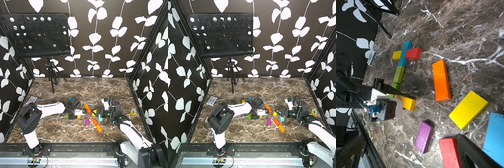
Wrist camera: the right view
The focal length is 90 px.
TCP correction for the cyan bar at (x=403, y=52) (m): left: 0.019, then up: 0.036
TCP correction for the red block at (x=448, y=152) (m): right: 0.072, then down: 0.087
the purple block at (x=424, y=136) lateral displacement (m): right: 0.035
